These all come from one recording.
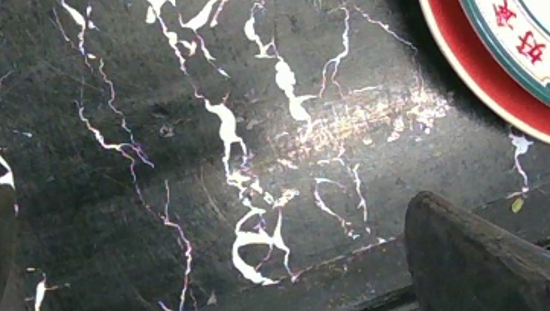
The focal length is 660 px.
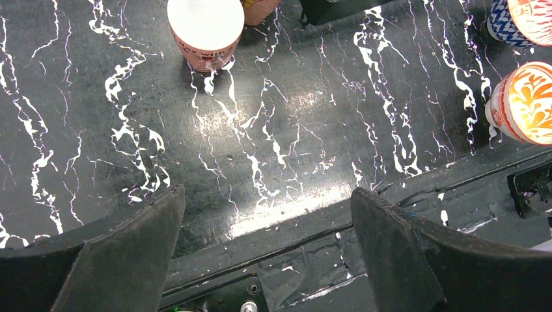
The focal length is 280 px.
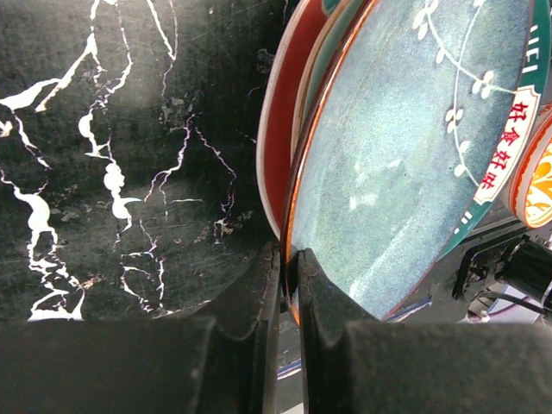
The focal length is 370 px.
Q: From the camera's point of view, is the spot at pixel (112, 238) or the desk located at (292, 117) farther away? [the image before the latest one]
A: desk located at (292, 117)
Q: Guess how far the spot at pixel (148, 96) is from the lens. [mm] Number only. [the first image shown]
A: 293
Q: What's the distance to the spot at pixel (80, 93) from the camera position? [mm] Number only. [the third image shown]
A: 155
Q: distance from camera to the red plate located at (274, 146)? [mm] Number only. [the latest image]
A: 164
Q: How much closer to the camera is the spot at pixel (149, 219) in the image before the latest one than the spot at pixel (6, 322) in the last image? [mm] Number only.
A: 75
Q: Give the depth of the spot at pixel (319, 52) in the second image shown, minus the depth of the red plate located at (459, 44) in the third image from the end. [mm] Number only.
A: 92
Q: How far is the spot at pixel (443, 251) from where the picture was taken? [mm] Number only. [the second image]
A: 71
